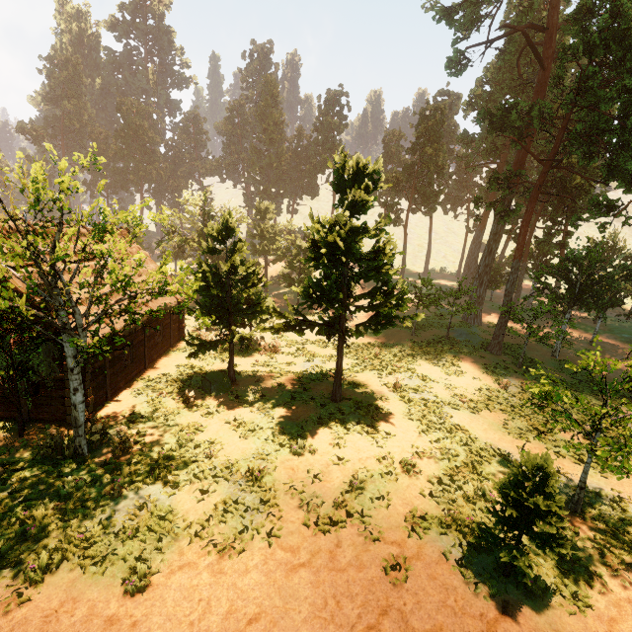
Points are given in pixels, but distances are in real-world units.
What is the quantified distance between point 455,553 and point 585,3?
28.6 m

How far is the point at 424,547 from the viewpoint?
29.4 feet

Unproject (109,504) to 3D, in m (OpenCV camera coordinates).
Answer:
(-6.37, 5.79, 9.73)

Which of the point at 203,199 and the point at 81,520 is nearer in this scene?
the point at 81,520

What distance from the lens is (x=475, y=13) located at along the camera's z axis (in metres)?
28.6

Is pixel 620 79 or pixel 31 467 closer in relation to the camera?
pixel 31 467

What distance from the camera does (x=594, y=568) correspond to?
8766mm

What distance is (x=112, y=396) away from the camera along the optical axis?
15500 millimetres

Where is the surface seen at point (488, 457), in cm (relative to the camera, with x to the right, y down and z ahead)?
(691, 568, 1266)

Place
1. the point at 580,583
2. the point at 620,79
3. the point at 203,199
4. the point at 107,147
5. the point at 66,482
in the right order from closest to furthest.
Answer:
the point at 580,583, the point at 66,482, the point at 620,79, the point at 203,199, the point at 107,147

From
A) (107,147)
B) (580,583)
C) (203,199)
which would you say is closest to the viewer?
(580,583)

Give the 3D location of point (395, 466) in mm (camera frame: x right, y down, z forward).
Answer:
(3015, 5711, 11984)

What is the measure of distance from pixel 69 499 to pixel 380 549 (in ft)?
31.1

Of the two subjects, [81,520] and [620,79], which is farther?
[620,79]

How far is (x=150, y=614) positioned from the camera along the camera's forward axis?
711 centimetres

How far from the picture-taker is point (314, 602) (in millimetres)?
7598

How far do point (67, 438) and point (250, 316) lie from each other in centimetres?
1311

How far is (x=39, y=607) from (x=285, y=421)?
29.5 ft

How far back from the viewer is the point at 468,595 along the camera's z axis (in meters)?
7.79

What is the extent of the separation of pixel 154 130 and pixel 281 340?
2435 inches

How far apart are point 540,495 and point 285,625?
6731mm

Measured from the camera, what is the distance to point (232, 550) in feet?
28.5

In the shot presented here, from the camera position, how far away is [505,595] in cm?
787
